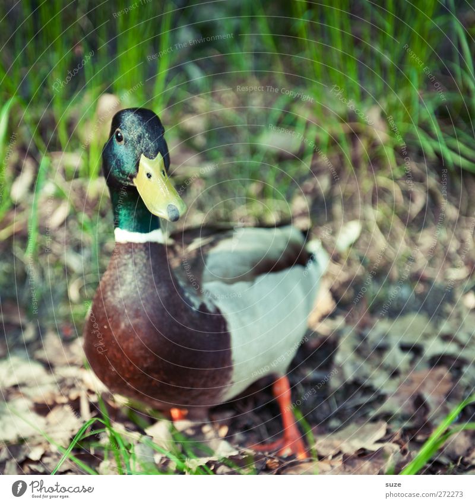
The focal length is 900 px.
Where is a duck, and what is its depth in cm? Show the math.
Location: (192, 293)
Endpoints: (111, 120), (282, 455)
Size in pixels = √((282 - 111)² + (455 - 120)²) = 376 px
Real size ≈ 33.3 cm
Distance from the camera = focal length × real size / size in pixels = 900 × 33.3 / 376 = 79.7 cm
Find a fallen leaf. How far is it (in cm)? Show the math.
Location: (352, 439)
Endpoints: (315, 447), (386, 431)
Size in pixels = √((386 - 315)² + (447 - 431)²) = 73 px
Real size ≈ 6.8 cm
Distance from the camera = focal length × real size / size in pixels = 900 × 6.8 / 73 = 83.8 cm
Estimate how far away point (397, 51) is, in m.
0.945
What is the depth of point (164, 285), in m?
0.791
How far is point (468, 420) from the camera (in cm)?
84.1
